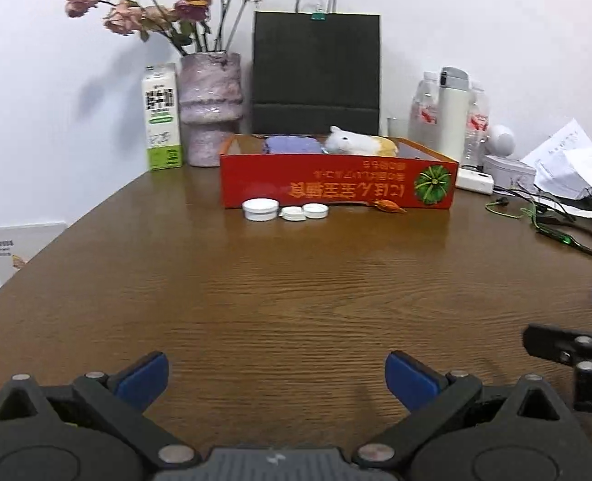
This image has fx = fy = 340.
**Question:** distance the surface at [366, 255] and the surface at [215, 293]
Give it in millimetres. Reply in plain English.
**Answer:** Roughly 149 mm.

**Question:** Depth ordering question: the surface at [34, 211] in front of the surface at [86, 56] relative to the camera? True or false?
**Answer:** False

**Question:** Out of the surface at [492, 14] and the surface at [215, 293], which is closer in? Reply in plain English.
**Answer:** The surface at [215, 293], it seems.

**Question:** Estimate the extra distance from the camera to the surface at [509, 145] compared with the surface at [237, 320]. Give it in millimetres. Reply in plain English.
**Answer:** Around 462 mm deeper.

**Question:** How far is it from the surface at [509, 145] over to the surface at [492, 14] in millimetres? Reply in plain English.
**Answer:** About 345 mm apart.

